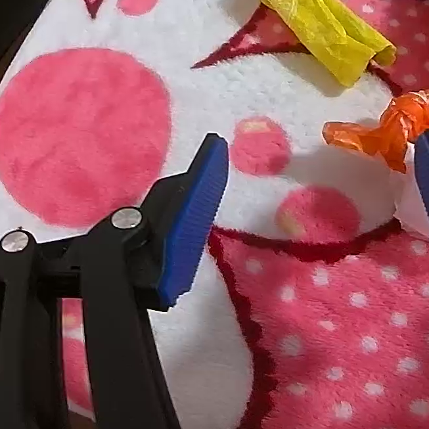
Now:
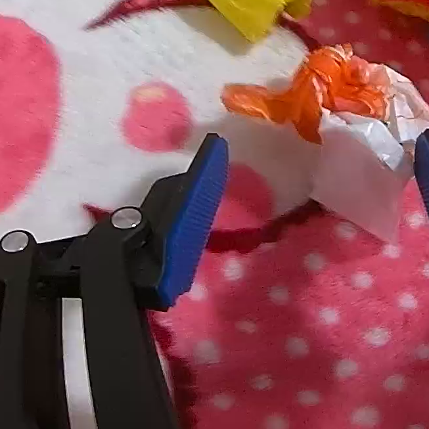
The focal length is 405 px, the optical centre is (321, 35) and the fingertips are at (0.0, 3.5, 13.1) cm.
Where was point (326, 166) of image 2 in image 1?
[408, 191]
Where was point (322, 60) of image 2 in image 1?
[408, 103]
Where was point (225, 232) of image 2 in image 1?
[316, 245]
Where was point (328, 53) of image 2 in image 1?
[413, 97]
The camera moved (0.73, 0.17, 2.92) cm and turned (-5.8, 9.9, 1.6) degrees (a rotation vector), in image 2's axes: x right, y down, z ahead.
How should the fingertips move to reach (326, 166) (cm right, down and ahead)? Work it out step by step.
Same point in image 1: (408, 191)
Lens distortion: too large to triangulate
Depth: about 12.1 cm
Right of the camera: about 0.2 cm
Down from the camera: about 4.1 cm
Offset = (right, down, depth) - fingertips = (0.2, 4.1, 12.1) - (0.0, 3.5, 13.1) = (0.2, 0.6, -1.0) cm
Between the fingers? yes
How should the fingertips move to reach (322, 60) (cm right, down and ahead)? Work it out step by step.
Same point in image 1: (408, 103)
Lens distortion: too large to triangulate
Depth: about 13.3 cm
Right of the camera = (x - centre x) * depth / focal length = (322 - 321) * 13.3 / 405 = 0.0 cm
Down from the camera = (y - centre y) * depth / focal length = (60 - 35) * 13.3 / 405 = 0.8 cm
Offset = (right, down, depth) - fingertips = (0.0, 0.8, 13.3) - (0.0, 3.5, 13.1) = (0.0, -2.7, 0.2) cm
Between the fingers? no
